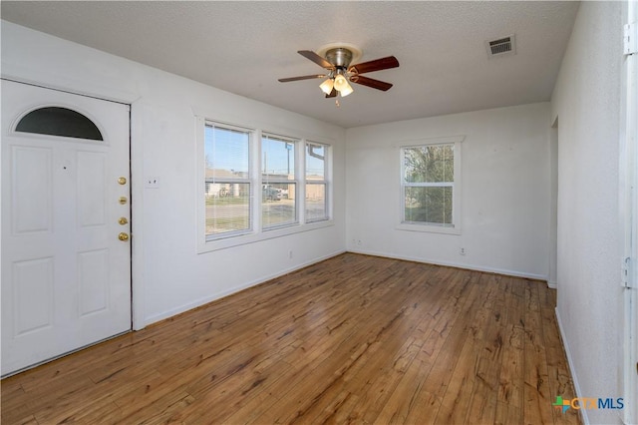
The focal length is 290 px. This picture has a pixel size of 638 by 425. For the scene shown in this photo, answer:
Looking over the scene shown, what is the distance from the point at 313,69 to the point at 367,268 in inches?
129

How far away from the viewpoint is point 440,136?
200 inches

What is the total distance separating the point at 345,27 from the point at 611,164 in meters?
1.88

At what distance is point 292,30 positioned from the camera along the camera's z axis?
7.48 ft

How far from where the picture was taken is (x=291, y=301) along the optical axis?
3588mm

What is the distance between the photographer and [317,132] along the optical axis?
532cm

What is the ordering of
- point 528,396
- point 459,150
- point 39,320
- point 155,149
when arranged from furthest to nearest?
point 459,150
point 155,149
point 39,320
point 528,396

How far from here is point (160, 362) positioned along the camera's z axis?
7.75ft

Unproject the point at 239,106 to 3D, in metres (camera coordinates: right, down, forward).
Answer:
(-1.05, -1.41, 3.87)

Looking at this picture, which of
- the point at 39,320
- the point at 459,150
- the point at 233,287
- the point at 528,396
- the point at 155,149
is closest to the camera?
the point at 528,396

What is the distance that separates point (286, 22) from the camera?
2.18 metres

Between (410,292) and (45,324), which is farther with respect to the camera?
(410,292)

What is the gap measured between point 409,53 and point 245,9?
1479 mm

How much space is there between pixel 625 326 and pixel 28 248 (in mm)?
3636

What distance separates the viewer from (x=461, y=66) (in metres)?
2.97

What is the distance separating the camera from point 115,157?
2.75 m

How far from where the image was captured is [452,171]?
199 inches

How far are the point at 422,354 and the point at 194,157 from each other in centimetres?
310

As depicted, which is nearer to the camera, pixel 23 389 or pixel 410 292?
pixel 23 389

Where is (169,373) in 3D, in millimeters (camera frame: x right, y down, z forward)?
(-1132, 1223, 2219)

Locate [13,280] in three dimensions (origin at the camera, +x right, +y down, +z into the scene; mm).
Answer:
(-2319, 518, 2217)

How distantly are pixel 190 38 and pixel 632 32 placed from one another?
8.88ft

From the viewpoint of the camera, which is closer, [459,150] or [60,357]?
[60,357]
